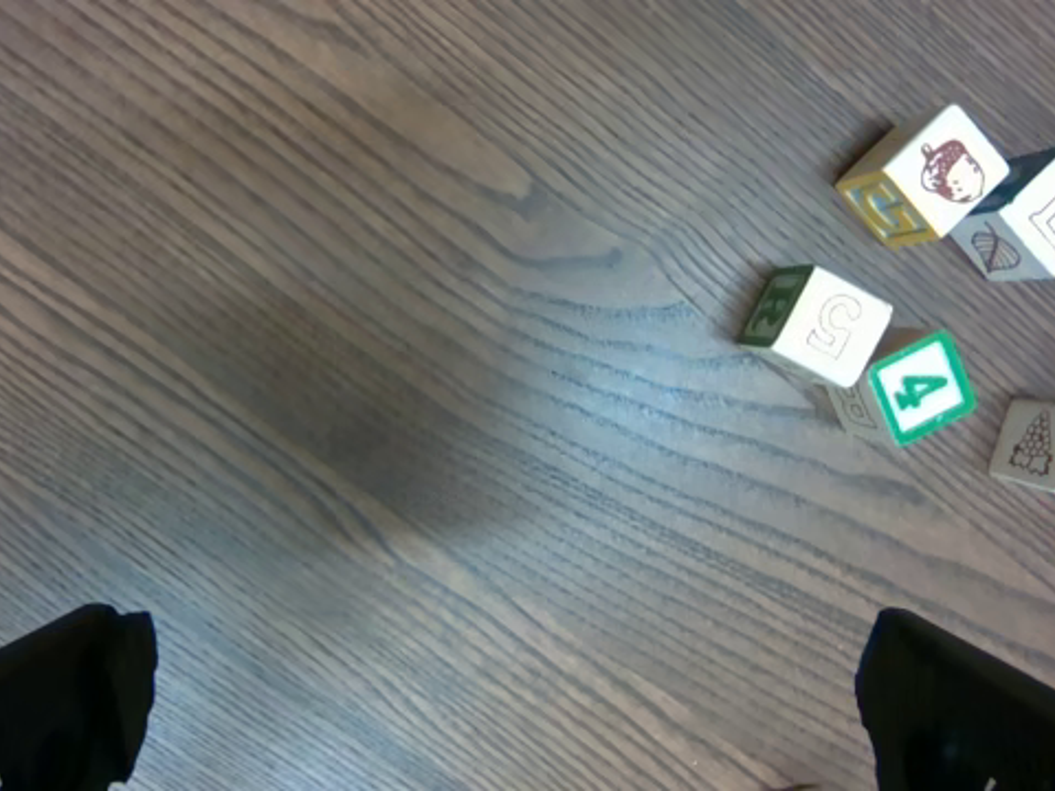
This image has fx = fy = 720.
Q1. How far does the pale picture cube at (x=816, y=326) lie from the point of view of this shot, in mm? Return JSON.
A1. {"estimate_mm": 226}

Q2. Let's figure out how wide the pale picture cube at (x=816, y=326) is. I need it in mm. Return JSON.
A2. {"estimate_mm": 39}

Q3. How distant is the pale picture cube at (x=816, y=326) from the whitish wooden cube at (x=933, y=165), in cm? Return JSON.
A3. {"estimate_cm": 6.2}

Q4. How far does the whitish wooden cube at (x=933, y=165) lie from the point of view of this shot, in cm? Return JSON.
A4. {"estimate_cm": 22.2}

